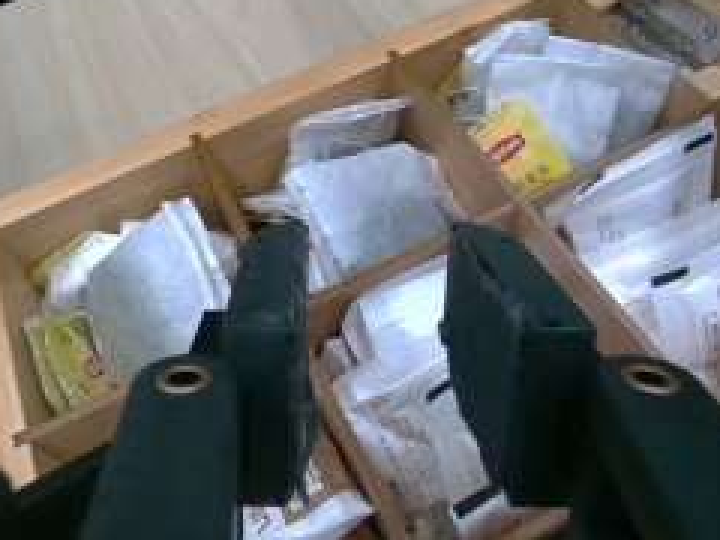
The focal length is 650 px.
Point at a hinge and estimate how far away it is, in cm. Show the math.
Location: (658, 19)
Edges: (656, 52), (688, 2)
Span in pixels = sqrt((688 - 656)^2 + (52 - 2)^2) = 59 px
True span: about 1.8 cm
Depth = focal length * true span / span in pixels = 650 * 1.8 / 59 = 19.8 cm
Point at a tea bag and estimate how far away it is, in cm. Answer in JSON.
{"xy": [160, 283], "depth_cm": 17.3}
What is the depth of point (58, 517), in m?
0.063
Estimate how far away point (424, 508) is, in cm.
14.6
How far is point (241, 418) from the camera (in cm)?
7.0
